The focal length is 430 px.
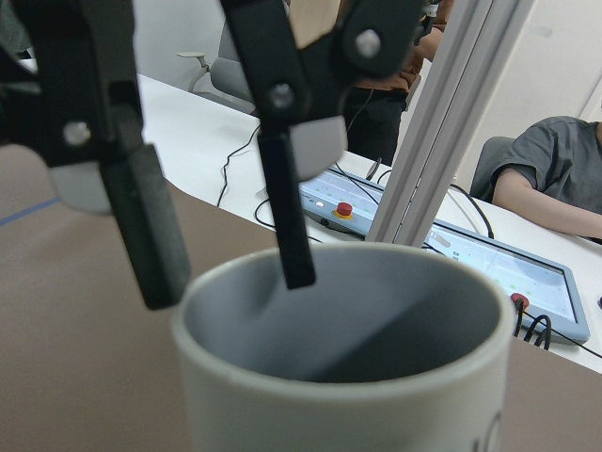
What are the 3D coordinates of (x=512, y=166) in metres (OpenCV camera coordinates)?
(0.581, -0.161, 1.203)

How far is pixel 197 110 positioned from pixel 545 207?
0.968 metres

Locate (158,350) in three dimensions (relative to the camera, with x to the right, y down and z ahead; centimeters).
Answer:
(-12.7, 11.2, 38.5)

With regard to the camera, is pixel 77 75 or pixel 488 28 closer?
pixel 77 75

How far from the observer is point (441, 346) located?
0.129m

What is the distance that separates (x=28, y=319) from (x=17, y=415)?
96 millimetres

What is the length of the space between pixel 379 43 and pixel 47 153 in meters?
0.079

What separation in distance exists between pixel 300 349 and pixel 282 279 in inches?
1.05

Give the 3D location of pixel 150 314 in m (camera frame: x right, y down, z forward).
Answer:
(-0.146, 0.087, 0.419)

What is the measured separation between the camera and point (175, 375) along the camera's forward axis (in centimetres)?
36.7

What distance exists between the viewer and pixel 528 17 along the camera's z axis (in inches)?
14.51

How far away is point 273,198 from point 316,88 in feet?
0.098

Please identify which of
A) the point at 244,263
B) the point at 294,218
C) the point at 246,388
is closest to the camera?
the point at 246,388

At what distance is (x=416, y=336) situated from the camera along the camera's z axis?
0.138 m

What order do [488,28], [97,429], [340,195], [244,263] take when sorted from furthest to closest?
[340,195] > [488,28] > [97,429] > [244,263]

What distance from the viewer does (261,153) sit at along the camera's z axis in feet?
0.366

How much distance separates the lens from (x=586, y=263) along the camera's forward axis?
0.983 m

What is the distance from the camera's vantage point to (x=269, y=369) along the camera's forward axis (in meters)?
0.149

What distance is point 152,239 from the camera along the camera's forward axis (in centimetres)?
10.4

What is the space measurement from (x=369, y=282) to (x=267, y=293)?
0.114 ft

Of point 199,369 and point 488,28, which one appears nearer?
point 199,369

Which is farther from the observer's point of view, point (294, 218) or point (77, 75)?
point (294, 218)

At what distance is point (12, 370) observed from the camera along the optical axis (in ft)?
1.108
